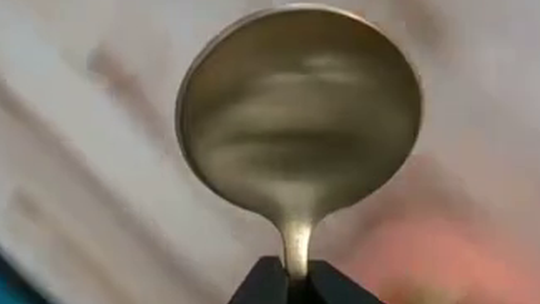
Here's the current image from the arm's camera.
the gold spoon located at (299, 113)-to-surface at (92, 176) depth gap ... 179 millimeters
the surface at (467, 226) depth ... 243 millimeters
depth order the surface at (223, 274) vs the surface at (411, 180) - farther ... The surface at (223, 274)
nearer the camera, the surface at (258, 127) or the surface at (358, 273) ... The surface at (258, 127)
